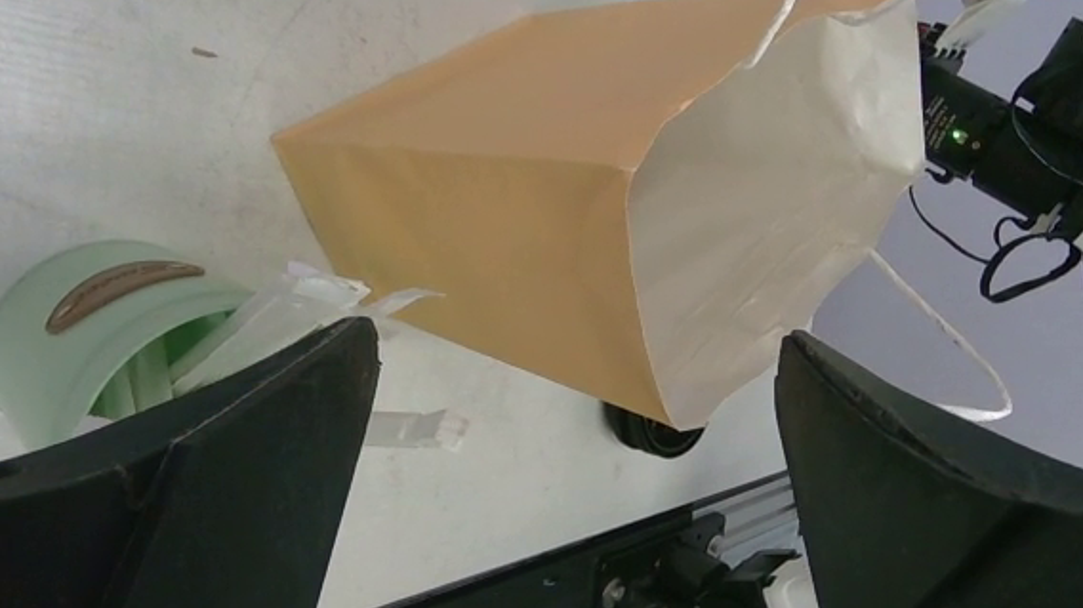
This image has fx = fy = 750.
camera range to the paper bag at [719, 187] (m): 0.449
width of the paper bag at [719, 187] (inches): 12.6
